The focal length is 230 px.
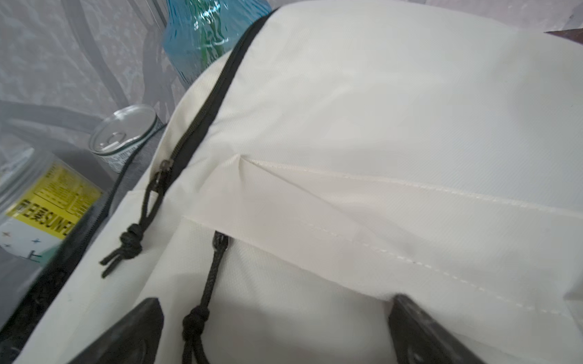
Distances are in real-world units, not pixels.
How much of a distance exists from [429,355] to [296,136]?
0.124 meters

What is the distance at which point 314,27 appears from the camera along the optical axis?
0.187 metres

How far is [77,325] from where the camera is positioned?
10.0cm

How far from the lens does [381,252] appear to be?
109 millimetres

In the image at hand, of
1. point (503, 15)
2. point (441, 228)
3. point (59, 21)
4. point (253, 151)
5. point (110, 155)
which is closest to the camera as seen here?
point (441, 228)

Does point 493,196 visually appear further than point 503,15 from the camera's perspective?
No

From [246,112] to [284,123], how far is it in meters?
0.032

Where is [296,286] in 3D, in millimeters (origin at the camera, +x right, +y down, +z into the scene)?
(2, 43, 102)

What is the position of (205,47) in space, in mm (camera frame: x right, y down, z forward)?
(-82, -120, 211)

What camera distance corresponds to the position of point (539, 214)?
11.7 centimetres

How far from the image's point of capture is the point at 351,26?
182mm

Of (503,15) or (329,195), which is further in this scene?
(503,15)

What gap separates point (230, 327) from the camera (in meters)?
0.099

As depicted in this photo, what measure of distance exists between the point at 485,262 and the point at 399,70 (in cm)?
12.6

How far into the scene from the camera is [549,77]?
148mm

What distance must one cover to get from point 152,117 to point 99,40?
0.165 meters

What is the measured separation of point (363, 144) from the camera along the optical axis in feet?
0.504

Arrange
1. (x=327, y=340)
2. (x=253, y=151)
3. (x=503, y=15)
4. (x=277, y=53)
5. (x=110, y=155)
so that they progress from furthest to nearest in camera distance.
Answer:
(x=503, y=15), (x=110, y=155), (x=277, y=53), (x=253, y=151), (x=327, y=340)

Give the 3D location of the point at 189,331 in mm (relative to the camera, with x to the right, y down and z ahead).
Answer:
(-41, 56, 90)

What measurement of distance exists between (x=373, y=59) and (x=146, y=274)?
196mm

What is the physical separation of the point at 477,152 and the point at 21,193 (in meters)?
0.321

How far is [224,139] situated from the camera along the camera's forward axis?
0.162 metres
